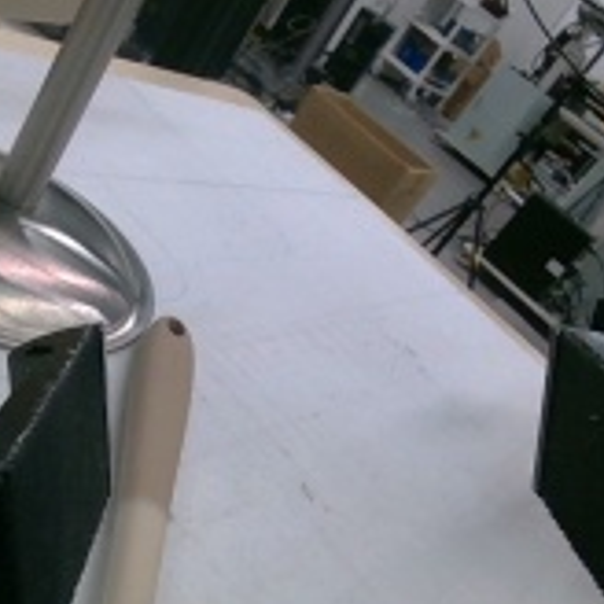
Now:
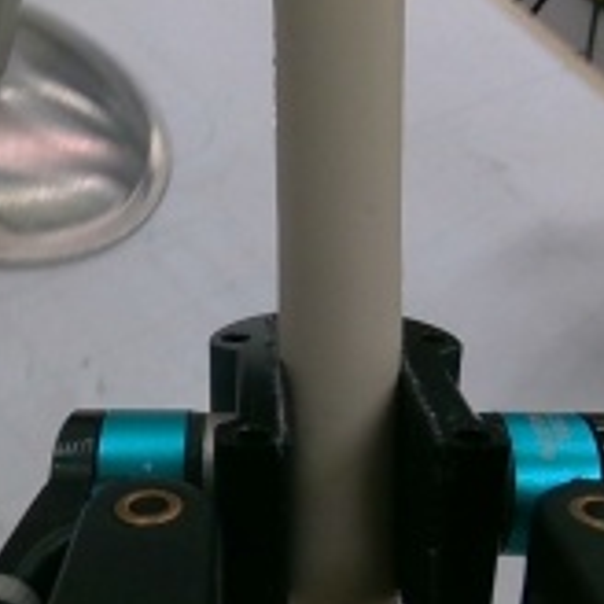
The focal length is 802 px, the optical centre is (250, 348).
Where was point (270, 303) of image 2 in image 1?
[234, 418]
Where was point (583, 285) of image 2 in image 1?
[482, 449]
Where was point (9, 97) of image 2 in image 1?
[33, 229]
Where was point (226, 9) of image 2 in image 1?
[194, 203]
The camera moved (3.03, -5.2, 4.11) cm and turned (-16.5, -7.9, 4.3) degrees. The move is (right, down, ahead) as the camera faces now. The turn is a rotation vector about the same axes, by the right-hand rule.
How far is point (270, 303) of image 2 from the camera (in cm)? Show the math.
Match in image 1: (234, 418)
Lens distortion: small
With the camera's turn undone = (234, 418) rotated by (16.5, 7.9, -4.3) degrees = (343, 181)
Shift in y = 181 − 303 = -122 px
Pixels from centre = 181 − 348 = -167 px
Depth = (focal length × move down − pixels from centre × move ahead) ÷ shift = (802 × (-5.2) − (-167) × 4.11) ÷ (-122) = (-4170.4 − (-686.37)) ÷ (-122) = -3484.03 ÷ (-122) = 28.6 cm
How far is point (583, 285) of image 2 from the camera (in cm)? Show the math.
Match in image 1: (482, 449)
Lens distortion: small
With the camera's turn undone = (482, 449) rotated by (16.5, 7.9, -4.3) degrees = (609, 192)
Shift in y = 192 − 285 = -93 px
Pixels from centre = 192 − 348 = -156 px
Depth = (focal length × move down − pixels from centre × move ahead) ÷ shift = (802 × (-5.2) − (-156) × 4.11) ÷ (-93) = (-4170.4 − (-641.16)) ÷ (-93) = -3529.24 ÷ (-93) = 37.9 cm
